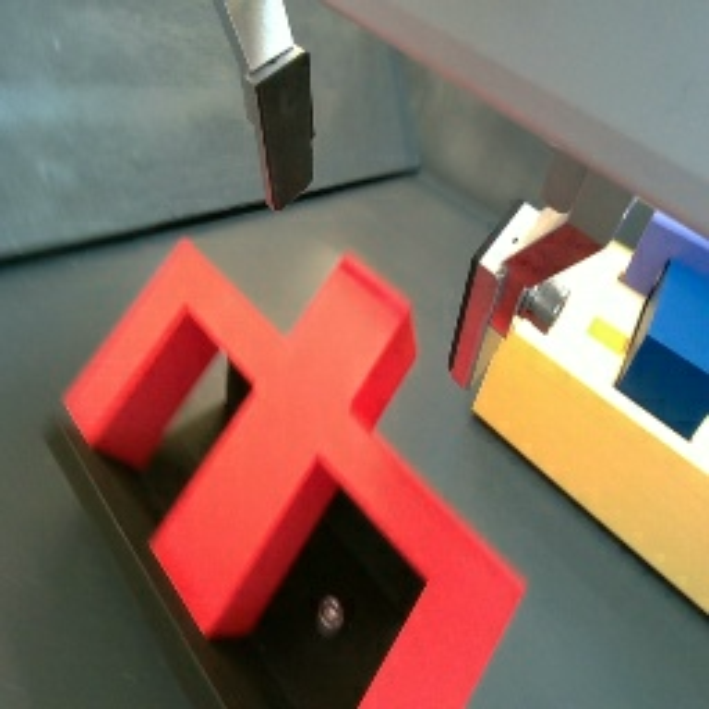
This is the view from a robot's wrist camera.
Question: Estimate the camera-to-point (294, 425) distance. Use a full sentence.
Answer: Seen from the camera, point (294, 425) lies at a depth of 14.0 centimetres.

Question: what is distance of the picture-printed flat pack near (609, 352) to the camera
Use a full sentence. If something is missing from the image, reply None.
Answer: None

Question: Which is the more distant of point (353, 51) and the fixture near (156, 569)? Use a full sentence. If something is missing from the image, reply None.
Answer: When point (353, 51) and the fixture near (156, 569) are compared by camera distance, the farther is point (353, 51).

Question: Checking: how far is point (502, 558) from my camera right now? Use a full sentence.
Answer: The estimated depth of point (502, 558) from the camera is 21.0 centimetres.

